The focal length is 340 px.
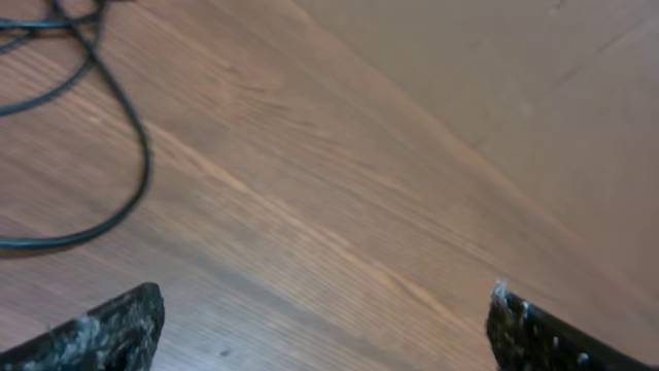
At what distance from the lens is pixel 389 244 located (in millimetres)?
311

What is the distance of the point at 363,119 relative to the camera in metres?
0.424

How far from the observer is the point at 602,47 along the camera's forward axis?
480 millimetres

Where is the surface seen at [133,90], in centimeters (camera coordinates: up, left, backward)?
(7.0, 14.4, -24.2)

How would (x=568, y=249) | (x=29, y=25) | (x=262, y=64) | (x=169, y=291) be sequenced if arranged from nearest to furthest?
(x=169, y=291)
(x=29, y=25)
(x=262, y=64)
(x=568, y=249)

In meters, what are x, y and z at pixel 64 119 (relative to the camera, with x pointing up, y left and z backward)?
(0.041, 0.161, -0.200)

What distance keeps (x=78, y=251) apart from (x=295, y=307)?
12.4 cm

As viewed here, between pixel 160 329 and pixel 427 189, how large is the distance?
366 mm

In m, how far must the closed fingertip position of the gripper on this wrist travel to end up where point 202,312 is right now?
0.117

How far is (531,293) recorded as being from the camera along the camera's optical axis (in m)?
0.421

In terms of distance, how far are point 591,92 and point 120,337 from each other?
66.5cm

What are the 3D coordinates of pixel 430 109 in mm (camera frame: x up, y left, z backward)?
(134, -175, -582)

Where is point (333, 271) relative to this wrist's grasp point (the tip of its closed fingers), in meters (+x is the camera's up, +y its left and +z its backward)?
(-0.031, -0.003, -0.158)

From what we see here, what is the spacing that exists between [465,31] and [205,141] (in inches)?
17.00

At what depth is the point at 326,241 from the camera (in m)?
0.267

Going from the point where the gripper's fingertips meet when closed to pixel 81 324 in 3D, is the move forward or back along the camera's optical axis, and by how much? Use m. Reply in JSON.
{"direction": "back", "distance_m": 0.028}

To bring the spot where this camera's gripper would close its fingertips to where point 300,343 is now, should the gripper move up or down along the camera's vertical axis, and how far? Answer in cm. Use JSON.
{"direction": "down", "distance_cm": 6.3}

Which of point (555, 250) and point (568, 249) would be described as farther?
point (568, 249)

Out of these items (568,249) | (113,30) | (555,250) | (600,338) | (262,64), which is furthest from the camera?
(568,249)

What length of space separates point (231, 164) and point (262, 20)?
0.253 meters

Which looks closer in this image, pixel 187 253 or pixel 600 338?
pixel 187 253

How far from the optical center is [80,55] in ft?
0.759

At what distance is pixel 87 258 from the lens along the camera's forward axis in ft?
0.545

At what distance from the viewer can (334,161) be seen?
33.6 centimetres

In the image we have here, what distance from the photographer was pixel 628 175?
23.56 inches

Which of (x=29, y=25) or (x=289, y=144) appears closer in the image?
(x=29, y=25)

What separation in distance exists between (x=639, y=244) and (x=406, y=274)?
0.703 m
